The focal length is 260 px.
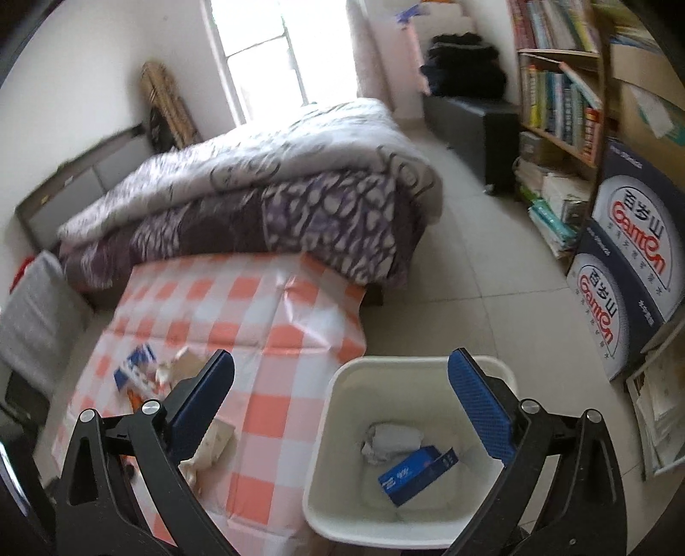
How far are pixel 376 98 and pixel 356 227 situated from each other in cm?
200.3

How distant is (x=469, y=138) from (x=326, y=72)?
1687 millimetres

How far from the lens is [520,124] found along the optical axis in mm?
727

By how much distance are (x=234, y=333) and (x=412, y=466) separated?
0.384m

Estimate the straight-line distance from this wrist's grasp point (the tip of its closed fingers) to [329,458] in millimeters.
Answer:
216

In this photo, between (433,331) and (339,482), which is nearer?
(339,482)

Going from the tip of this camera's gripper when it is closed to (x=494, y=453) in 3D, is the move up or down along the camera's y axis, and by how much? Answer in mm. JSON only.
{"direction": "down", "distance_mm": 21}

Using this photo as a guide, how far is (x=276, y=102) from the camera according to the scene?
2.121 metres

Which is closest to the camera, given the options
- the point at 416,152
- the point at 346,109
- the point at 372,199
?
the point at 372,199

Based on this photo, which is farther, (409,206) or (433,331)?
(433,331)

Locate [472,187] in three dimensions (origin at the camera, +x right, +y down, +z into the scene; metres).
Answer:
(0.627, -0.445, 1.110)

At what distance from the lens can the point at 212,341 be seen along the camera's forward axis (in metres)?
0.383

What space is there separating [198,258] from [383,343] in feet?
1.651

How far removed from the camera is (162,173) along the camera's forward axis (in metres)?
1.429

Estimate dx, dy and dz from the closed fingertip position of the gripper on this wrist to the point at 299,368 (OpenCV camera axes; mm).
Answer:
(-58, 79, 196)

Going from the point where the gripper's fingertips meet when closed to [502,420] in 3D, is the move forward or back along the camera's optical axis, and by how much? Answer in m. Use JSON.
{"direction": "back", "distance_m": 0.066}

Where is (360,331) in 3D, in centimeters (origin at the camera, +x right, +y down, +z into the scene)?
(3.0, 8.6, 43.3)

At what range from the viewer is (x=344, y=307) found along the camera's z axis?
1.565 ft

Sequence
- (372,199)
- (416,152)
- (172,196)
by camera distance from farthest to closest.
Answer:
(172,196), (416,152), (372,199)

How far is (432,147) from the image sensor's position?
5.253ft

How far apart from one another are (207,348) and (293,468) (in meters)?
0.238

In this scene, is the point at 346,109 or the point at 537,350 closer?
the point at 537,350

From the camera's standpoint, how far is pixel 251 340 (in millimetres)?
374

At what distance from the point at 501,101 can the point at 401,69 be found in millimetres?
1190

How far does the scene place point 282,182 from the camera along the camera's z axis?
0.546 m

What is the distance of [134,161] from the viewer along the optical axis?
62.61 inches

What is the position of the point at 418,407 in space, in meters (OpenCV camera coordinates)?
(0.125, 0.210, 0.385)
